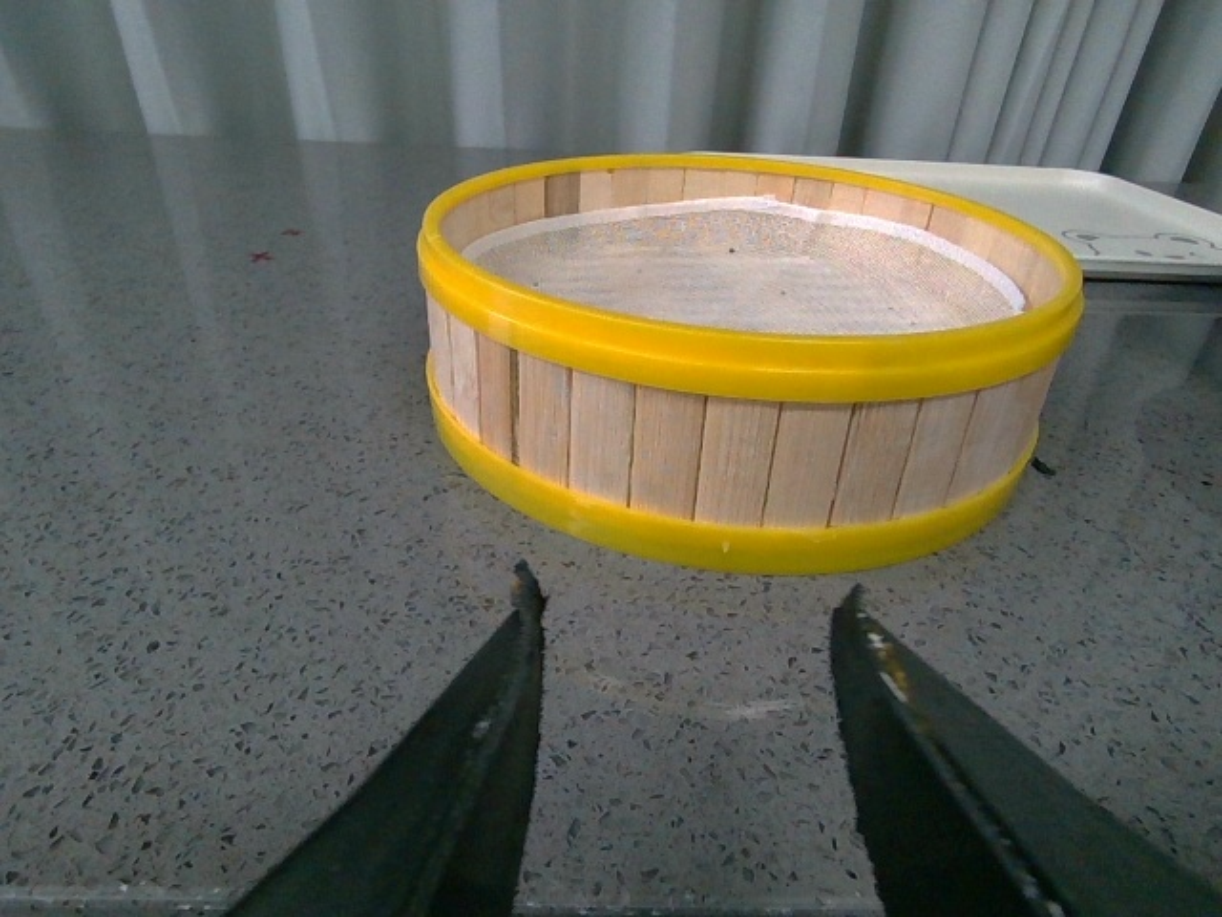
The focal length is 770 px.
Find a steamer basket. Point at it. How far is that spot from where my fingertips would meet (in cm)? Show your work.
Where the fingertips would meet: pixel (676, 630), depth: about 10.2 cm
Steamer basket: pixel (680, 440), depth: about 18.7 cm
Forward = object depth - fingertip depth = 18.7 - 10.2 = 8.5 cm
Right of the fingertips: about 0.8 cm
Down from the fingertips: about -2.8 cm
Total distance = sqrt(forward^2 + right^2 + down^2) = sqrt(8.5^2 + 0.8^2 + (-2.8)^2) = 9.0 cm
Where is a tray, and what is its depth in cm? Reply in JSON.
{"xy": [1083, 218], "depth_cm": 57.8}
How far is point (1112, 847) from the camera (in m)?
0.061
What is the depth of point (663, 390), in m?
0.180
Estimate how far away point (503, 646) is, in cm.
8.8
